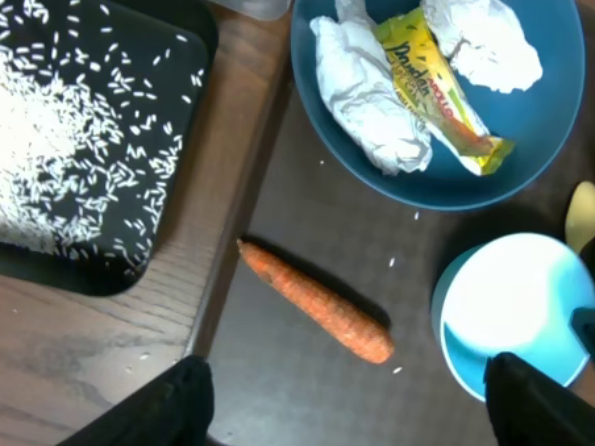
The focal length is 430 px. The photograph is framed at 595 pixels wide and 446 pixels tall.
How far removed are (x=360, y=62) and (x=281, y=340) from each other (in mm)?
198

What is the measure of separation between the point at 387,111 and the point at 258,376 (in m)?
0.20

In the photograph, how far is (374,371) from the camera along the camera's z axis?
31.4cm

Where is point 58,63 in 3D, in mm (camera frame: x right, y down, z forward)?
(-149, -100, 286)

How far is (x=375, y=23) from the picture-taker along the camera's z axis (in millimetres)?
287

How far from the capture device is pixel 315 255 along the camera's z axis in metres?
0.31

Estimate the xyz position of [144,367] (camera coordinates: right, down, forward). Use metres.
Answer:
(-0.103, 0.099, 0.302)

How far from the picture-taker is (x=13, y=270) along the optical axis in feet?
0.87

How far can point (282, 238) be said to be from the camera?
0.30m

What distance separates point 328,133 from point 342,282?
4.24 inches

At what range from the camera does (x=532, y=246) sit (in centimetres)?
30.0

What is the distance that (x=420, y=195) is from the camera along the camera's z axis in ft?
0.91

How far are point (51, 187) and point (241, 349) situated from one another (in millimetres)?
161

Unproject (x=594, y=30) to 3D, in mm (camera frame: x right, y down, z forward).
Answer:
(242, -157, 322)

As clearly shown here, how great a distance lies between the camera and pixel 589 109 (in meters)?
0.33

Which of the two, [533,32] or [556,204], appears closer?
[533,32]

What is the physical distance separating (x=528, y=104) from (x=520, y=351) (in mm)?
192

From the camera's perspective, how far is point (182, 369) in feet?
0.28

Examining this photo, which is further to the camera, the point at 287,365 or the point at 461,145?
the point at 287,365

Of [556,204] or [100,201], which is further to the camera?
[556,204]

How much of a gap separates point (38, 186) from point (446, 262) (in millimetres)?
283
